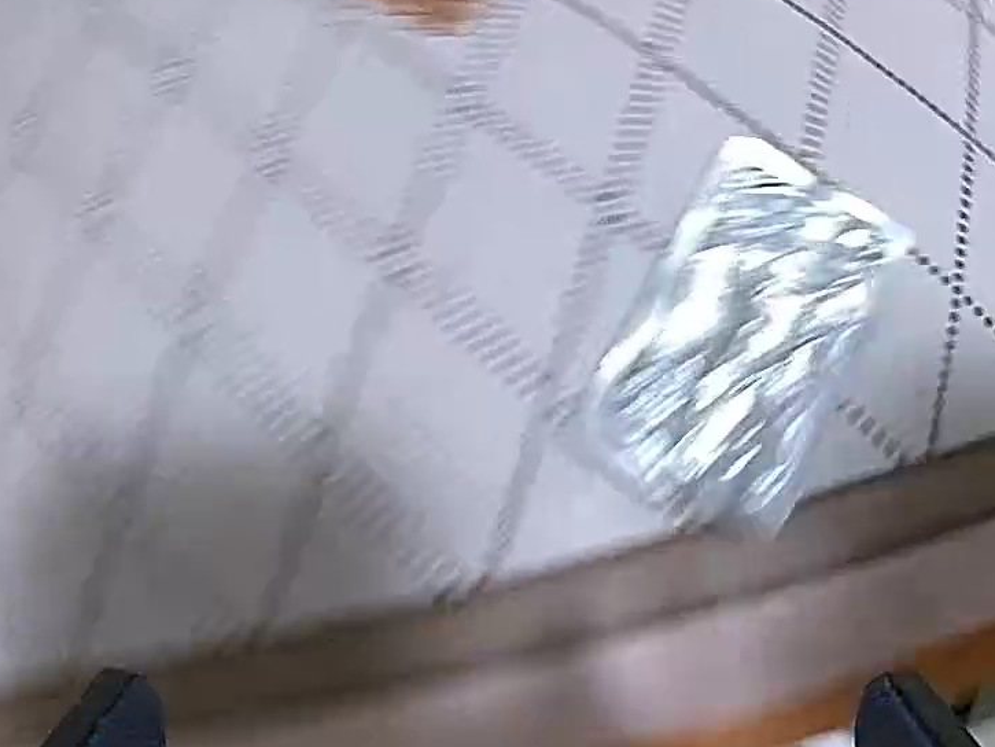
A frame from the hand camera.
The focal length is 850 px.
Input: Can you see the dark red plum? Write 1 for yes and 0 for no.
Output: 0
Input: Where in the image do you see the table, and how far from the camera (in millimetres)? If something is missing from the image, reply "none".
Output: <251, 319>, 259mm
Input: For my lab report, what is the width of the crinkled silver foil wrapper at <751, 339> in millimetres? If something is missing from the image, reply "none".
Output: 67
